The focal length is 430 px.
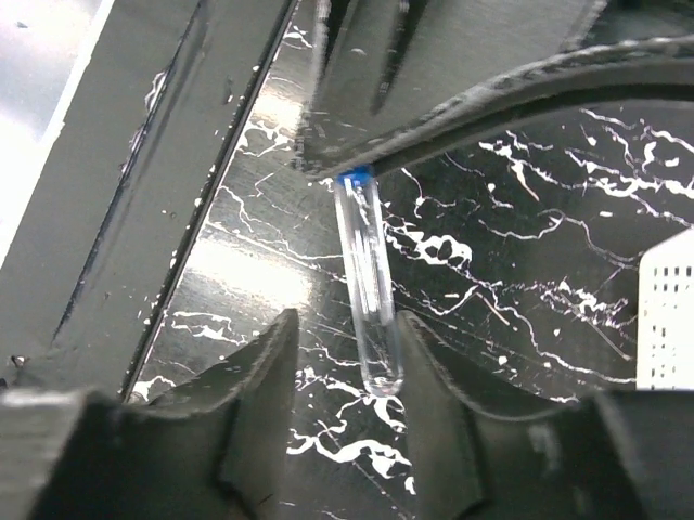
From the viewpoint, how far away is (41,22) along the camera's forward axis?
1.055ft

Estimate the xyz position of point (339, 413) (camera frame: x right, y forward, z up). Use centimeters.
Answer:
(-0.9, 32.9, -11.6)

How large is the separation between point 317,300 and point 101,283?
0.166 m

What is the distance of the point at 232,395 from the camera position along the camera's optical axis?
7.7 cm

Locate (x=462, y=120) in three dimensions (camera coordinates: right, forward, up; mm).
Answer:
(27, 101, 34)

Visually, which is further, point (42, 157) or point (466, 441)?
point (42, 157)

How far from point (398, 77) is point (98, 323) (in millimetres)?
314

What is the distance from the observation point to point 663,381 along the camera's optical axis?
330mm

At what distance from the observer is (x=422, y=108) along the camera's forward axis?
0.333 ft

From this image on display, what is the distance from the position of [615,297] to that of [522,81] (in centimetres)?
31.5

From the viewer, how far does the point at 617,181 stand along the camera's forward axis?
0.337 meters

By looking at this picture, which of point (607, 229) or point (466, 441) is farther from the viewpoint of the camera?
point (607, 229)

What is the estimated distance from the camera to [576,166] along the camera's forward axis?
0.336 metres

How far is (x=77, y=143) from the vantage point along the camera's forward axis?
321 mm

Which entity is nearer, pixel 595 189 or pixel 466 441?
pixel 466 441

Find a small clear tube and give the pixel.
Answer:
(369,293)

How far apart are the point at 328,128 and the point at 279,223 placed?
21.5 centimetres

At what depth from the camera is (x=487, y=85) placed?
0.291 ft
